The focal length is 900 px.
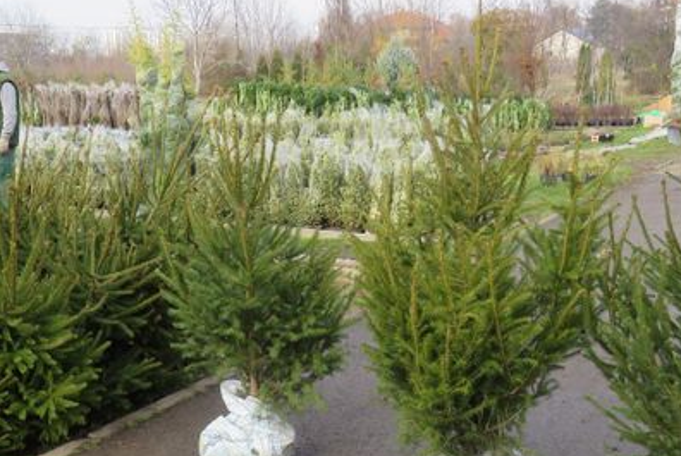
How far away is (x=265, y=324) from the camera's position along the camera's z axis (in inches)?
164

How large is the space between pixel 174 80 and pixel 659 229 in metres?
5.77

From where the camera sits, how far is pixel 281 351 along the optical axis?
4253 mm

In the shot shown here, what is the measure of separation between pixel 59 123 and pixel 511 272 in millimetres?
15248

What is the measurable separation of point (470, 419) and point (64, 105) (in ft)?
50.8

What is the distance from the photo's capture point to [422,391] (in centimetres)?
344

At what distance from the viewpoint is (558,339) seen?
346 centimetres

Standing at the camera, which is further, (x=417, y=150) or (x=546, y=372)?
(x=417, y=150)

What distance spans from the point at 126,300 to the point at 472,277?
2.42m

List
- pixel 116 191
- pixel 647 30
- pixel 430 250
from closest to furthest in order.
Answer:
pixel 430 250 → pixel 116 191 → pixel 647 30

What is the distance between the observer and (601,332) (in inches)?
131

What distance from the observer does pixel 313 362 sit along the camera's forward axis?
422 cm

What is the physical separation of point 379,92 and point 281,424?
2013cm

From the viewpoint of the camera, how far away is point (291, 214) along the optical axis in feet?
15.6

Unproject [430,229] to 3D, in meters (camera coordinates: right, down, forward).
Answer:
(0.38, 0.01, 3.83)

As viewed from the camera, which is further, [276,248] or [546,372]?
[276,248]

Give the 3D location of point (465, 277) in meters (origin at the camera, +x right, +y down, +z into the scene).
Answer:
(0.47, 0.19, 3.43)

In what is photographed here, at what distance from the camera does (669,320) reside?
10.4 ft

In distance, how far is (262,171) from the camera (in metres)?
4.22

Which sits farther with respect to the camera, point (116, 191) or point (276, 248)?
point (116, 191)

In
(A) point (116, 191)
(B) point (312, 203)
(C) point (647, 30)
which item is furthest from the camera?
(C) point (647, 30)

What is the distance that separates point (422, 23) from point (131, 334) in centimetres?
3541

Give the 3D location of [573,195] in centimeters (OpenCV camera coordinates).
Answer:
(85, -12, 337)
